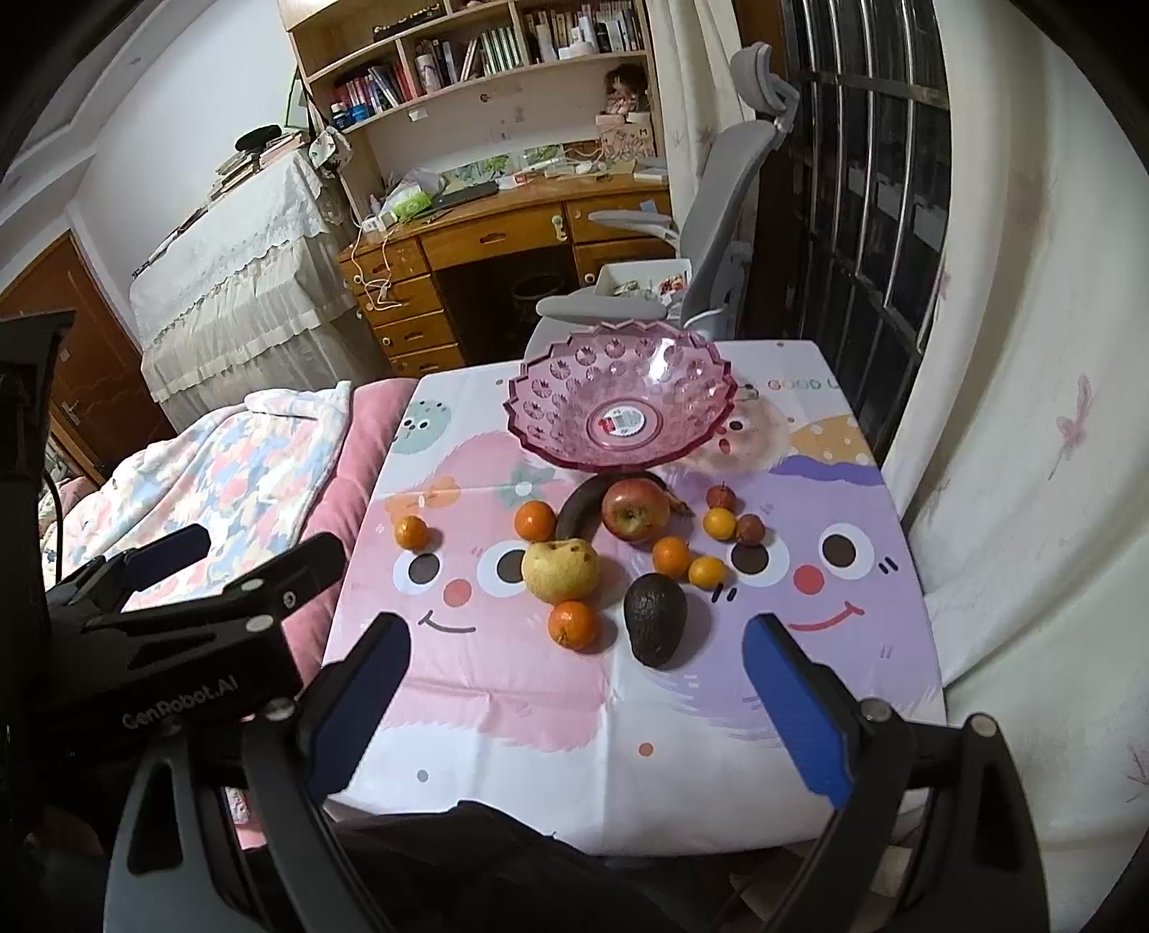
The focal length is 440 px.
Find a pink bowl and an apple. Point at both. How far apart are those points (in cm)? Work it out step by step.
Pink bowl: at (616, 396), depth ≈ 59.5 cm
Apple: at (636, 509), depth ≈ 41.8 cm
Offset in the image plane ≈ 15.0 cm
Depth offset = 59.5 − 41.8 = 17.7 cm
Distance = √(offset in the image plane² + depth offset²) = √(15.0² + 17.7²) = 23.2 cm
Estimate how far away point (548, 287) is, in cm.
175.2
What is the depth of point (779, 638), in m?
0.104
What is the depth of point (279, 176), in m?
1.027
